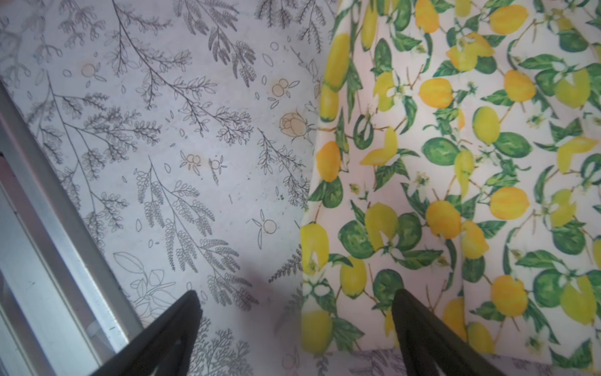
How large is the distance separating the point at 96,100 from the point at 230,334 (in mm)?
166

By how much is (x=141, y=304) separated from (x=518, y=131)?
0.27m

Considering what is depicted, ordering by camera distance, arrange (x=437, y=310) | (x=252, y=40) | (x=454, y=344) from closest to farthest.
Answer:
1. (x=454, y=344)
2. (x=437, y=310)
3. (x=252, y=40)

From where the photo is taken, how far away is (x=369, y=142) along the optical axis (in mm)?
145

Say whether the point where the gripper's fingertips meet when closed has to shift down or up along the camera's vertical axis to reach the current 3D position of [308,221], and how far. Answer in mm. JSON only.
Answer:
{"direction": "up", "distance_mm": 27}

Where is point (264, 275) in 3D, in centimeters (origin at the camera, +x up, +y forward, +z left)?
(-5.3, 12.9, 2.0)

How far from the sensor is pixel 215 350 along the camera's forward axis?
0.12 meters

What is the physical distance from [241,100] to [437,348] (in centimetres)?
15.3

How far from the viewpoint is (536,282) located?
0.444ft

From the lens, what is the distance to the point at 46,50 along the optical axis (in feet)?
0.47

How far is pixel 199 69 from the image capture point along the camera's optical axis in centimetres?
14.7

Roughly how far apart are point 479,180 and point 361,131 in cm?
8.6

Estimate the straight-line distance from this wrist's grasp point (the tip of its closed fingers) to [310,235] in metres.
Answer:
0.04

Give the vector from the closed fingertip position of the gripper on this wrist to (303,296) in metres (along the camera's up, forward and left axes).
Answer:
(-0.014, 0.034, -0.005)

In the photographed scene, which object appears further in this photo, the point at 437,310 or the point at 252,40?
the point at 252,40

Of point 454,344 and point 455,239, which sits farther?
point 455,239

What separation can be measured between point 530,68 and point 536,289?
14.8cm

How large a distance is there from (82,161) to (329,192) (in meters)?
0.16

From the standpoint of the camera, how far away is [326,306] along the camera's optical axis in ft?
0.42

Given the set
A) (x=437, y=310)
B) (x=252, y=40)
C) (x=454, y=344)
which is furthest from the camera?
(x=252, y=40)

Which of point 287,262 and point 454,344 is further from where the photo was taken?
point 287,262

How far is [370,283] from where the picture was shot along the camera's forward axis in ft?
0.43

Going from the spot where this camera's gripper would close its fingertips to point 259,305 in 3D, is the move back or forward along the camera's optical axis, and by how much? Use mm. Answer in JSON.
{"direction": "forward", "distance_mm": 32}

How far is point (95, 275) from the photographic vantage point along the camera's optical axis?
0.12 meters

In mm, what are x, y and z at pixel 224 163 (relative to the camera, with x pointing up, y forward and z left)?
(12, 138, 47)

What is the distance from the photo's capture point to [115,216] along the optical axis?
0.13m

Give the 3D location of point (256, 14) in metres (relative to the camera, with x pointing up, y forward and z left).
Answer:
(0.116, 0.155, 0.030)
